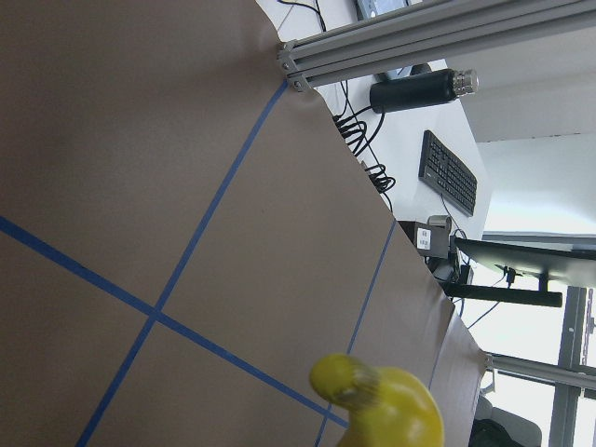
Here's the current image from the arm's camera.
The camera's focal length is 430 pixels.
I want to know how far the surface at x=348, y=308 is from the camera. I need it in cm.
76.4
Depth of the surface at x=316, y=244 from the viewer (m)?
0.686
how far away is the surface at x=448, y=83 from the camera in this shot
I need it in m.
0.901
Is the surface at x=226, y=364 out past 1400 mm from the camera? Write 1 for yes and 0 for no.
0
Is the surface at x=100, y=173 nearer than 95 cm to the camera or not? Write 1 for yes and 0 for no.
1
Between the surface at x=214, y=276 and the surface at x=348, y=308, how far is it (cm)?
31.6
